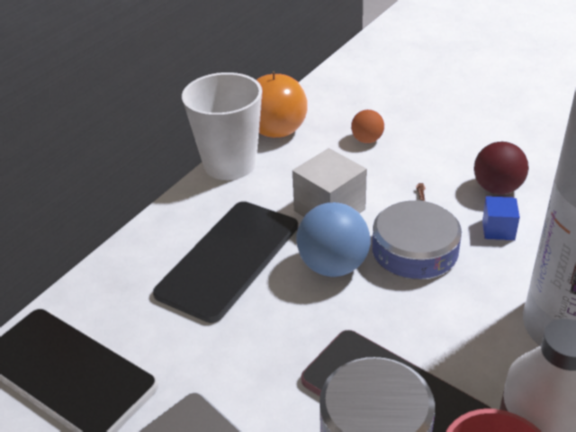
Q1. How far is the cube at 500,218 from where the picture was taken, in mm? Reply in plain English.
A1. That's 739 millimetres.

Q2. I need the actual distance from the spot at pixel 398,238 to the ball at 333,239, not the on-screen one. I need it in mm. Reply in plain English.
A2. roughly 70 millimetres

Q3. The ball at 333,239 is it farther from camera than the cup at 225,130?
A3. no

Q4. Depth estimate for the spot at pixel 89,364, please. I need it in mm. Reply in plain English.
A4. Roughly 647 millimetres.

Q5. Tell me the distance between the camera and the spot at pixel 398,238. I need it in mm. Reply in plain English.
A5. It's about 712 millimetres away.

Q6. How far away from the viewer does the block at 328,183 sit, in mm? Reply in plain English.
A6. Roughly 751 millimetres.

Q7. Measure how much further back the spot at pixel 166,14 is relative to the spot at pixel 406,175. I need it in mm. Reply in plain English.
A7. 345 millimetres farther.

